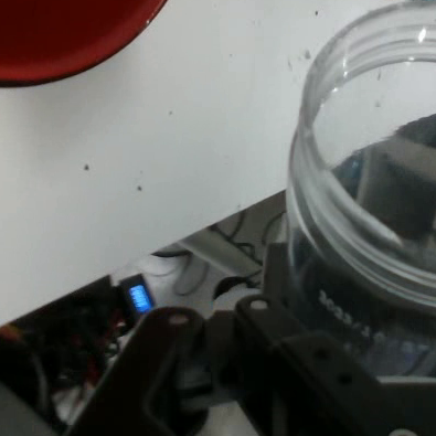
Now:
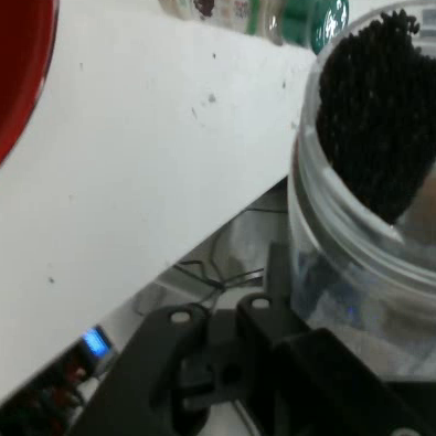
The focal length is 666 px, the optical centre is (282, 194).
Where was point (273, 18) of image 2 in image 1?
out of view
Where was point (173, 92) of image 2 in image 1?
[275, 37]
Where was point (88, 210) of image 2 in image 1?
[182, 131]
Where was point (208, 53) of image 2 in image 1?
[311, 9]
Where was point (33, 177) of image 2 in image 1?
[143, 83]
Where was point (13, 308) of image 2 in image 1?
[103, 206]
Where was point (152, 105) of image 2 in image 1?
[254, 45]
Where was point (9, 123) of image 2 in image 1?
out of view
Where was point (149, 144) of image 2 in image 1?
[245, 82]
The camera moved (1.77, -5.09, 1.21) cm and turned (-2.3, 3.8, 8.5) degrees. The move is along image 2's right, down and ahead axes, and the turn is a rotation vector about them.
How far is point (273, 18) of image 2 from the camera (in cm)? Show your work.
Same point in image 1: out of view, so can't triangulate
Depth by eye ≈ 34.5 cm
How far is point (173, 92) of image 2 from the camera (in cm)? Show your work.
Same point in image 1: (275, 37)
Lens distortion: small
Corrected for the turn = (275, 37) rotated by (2.3, -3.8, -8.5) degrees = (205, 14)
Parallax in y = 14 - 92 = -78 px
Pixels from centre = 14 - 194 = -180 px
Depth = (focal length * move down - pixels from centre * move ahead) / parallax = (666 * (-5.09) - (-180) * 1.21) / (-78) = (-3389.94 - (-217.8)) / (-78) = -3172.14 / (-78) = 40.7 cm
